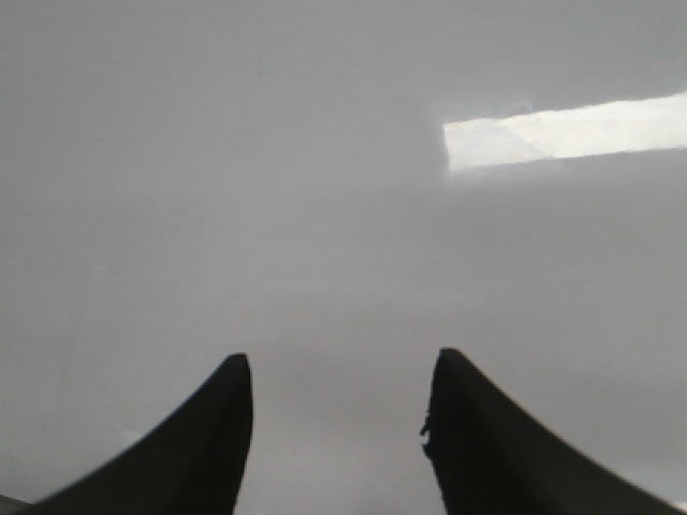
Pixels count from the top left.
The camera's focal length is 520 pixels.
What depth would a depth sensor at the camera report for the point at (362,199)? about 246 mm
Which one is more in the foreground, the point at (553,112) or the point at (116,163)? the point at (553,112)
Estimate the camera's range to the point at (571,68). about 226 mm
